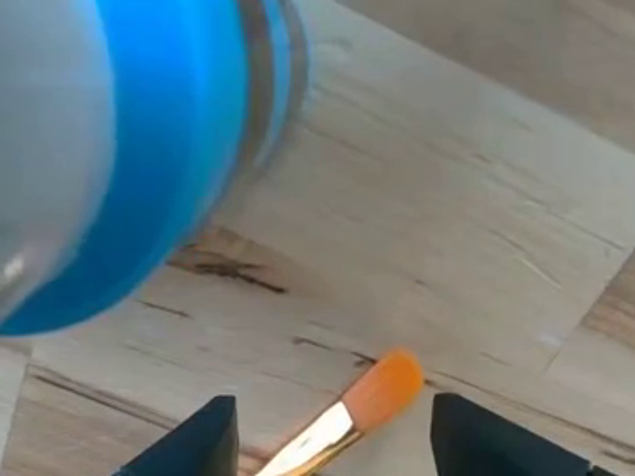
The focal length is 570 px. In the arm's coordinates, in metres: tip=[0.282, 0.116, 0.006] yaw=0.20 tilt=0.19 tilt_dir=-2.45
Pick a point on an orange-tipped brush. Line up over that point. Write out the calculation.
Orange-tipped brush: pixel (354, 409)
Going straight down, the gripper lands at: (351, 374)
Offset right in the image ≈ 0.001 m
Offset up in the image ≈ -0.008 m
Image right, in the arm's axes = (cos(yaw), sin(yaw)) = (cos(0.20), sin(0.20)) = (0.980, 0.199)
Image up, in the arm's axes = (-sin(yaw), cos(yaw)) = (-0.199, 0.980)
Move = offset right * image right + offset up * image up = 0.001 * (0.980, 0.199) + (-0.008) * (-0.199, 0.980) = (0.003, -0.008) m
Goal = tip + move = (0.282, 0.116) + (0.003, -0.008) = (0.285, 0.108) m
Distance to move = sqrt(0.003^2 + (-0.008)^2) = 0.009 m
Lined up before moving (within 0.02 m)? 0.009 < 0.02, so yes
